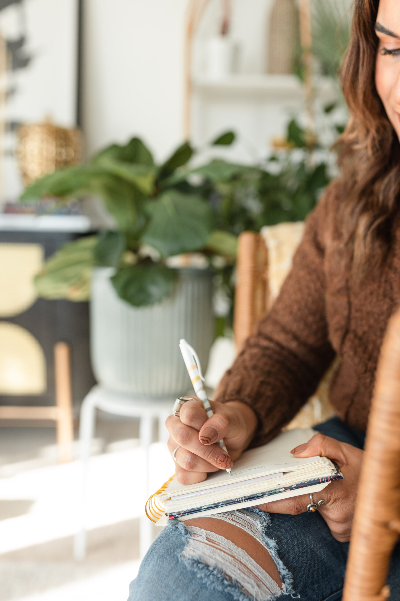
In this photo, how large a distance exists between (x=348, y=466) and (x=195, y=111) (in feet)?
6.06

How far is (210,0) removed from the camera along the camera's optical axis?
6.40 feet

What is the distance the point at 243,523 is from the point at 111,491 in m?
1.17

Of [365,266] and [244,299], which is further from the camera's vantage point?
[244,299]

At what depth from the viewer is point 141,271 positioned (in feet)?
3.78

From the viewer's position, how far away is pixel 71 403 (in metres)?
1.80

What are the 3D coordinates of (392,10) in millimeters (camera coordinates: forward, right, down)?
(597, 233, -351)

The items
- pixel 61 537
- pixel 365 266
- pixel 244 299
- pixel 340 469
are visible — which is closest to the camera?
pixel 340 469

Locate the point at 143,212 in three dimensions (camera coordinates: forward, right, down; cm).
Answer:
(124, -14, -22)

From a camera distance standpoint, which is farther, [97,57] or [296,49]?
[97,57]

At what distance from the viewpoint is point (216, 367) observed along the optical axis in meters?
2.23

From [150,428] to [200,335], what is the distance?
0.86 ft

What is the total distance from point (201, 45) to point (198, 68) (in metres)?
0.10

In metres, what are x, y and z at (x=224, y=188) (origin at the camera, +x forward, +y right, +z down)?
(1.39, 0.07, -0.32)

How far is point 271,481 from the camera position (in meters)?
0.49

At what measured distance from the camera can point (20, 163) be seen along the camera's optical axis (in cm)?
184

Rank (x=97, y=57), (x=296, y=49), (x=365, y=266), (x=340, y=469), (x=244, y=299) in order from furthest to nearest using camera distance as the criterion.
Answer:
(x=97, y=57), (x=296, y=49), (x=244, y=299), (x=365, y=266), (x=340, y=469)

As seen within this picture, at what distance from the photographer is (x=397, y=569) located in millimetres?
540

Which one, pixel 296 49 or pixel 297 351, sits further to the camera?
pixel 296 49

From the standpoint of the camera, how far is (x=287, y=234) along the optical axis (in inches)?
40.7

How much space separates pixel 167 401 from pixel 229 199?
707mm

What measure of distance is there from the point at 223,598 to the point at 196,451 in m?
0.13

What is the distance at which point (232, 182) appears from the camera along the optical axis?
1.29 metres
